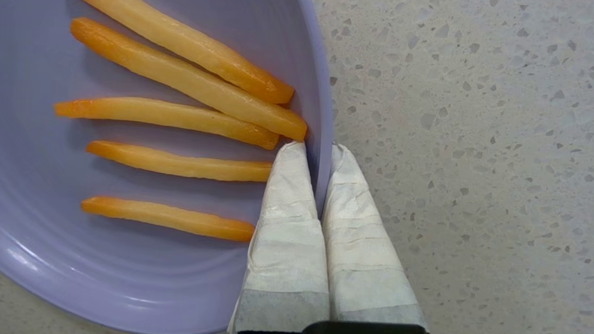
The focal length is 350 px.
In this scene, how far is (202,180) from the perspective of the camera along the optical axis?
0.526 feet

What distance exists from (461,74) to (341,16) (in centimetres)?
4.6

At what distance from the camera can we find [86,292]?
0.596ft

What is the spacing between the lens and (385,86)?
0.13 meters

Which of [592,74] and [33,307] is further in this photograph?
[33,307]

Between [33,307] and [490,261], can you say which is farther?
[33,307]

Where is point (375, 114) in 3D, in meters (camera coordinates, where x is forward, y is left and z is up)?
(0.133, -0.029, 0.019)

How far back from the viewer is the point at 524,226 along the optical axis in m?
0.14

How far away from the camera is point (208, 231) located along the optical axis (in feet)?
0.53

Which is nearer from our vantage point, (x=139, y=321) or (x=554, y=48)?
(x=554, y=48)

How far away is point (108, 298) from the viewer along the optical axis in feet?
0.60

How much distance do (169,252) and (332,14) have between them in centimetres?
13.9

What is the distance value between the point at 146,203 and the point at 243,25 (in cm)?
9.5

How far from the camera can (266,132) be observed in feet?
0.46

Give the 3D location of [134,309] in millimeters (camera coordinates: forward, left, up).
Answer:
(180, 86, -75)

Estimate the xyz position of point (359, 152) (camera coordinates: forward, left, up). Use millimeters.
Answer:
(140, -24, 6)

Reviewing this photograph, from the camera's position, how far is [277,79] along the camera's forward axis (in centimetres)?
13.4

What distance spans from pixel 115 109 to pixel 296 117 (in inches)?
3.08

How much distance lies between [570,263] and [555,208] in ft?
0.09

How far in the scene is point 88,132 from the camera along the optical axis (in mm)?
162

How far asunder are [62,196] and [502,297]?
0.718 ft
